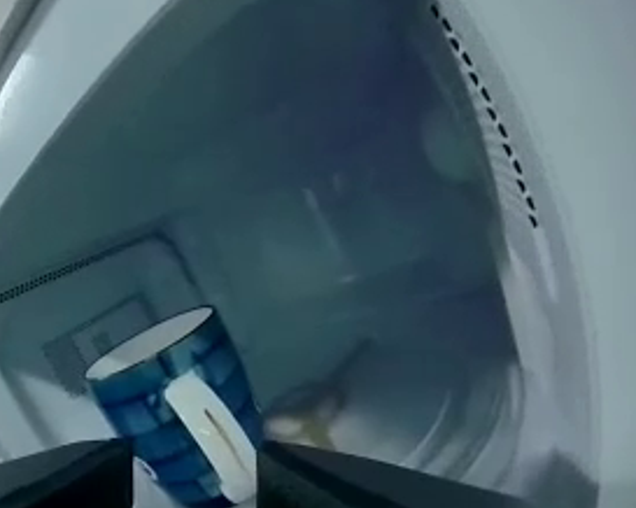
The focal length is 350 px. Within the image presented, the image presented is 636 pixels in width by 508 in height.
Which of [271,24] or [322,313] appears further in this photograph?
[322,313]

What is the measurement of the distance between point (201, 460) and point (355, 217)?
25.3 cm

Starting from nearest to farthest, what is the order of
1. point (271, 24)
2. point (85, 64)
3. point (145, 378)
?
point (85, 64)
point (271, 24)
point (145, 378)

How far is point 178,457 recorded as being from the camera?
12.9 centimetres

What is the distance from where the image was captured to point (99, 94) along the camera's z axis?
0.207 ft

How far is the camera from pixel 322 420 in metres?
0.216

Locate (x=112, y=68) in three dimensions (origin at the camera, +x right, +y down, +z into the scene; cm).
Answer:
(-3.9, -3.9, 5.8)

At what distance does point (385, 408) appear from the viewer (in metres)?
0.205

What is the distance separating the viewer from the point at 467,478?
0.446 feet

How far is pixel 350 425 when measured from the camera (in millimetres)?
202

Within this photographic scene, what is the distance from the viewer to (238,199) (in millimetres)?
357

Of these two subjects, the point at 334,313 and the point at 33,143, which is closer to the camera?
the point at 33,143

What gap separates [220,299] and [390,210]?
0.209 meters

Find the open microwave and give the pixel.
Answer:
[390,113]

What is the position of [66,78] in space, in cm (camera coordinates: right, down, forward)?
(-5.2, -4.0, 5.9)

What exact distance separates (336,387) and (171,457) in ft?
0.453

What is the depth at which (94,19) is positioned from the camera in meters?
0.053

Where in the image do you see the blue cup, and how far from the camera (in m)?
(161, 399), 0.125 m

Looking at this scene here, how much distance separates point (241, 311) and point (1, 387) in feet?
0.855
